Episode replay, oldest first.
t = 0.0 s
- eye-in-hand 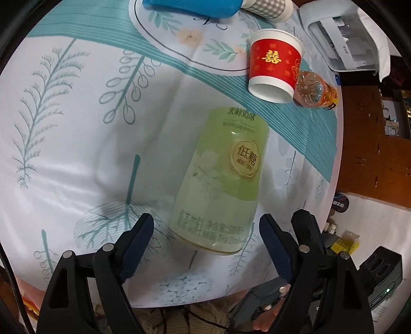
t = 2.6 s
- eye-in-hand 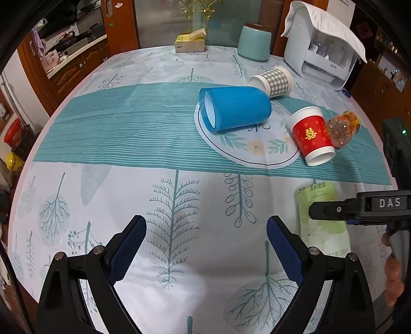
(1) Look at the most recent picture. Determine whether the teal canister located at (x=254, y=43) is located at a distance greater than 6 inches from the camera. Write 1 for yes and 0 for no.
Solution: 1
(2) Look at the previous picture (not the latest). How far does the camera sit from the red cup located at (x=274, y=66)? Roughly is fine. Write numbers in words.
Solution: five inches
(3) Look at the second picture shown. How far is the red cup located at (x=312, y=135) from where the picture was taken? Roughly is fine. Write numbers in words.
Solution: seven inches
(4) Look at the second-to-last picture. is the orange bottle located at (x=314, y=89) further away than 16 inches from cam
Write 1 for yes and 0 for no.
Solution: 0
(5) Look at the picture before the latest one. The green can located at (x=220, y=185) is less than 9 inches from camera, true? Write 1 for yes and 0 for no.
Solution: 1
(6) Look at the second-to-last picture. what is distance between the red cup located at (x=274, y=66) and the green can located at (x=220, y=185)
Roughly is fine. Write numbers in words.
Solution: five inches
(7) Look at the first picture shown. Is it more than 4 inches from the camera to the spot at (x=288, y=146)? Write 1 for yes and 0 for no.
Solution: 1
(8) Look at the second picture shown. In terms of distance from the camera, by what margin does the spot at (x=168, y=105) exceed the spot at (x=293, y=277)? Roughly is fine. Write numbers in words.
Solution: eight inches
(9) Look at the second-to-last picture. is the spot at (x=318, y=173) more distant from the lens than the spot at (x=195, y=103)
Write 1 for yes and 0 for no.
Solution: 1
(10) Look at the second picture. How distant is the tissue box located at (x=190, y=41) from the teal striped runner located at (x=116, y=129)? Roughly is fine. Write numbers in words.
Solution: sixteen inches
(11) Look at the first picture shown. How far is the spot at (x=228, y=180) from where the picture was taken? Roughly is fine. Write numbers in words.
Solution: four inches
